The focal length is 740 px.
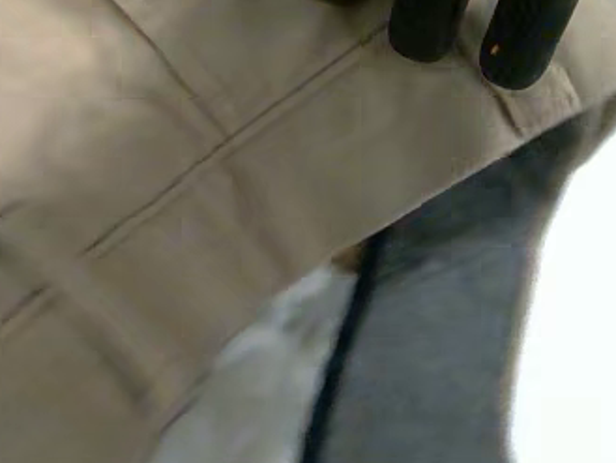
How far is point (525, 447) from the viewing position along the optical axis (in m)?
0.23

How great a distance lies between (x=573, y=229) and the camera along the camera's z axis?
0.32 metres

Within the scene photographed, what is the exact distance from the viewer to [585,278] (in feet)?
1.00

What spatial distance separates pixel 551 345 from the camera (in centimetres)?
26.7

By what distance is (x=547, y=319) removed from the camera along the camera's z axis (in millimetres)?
275
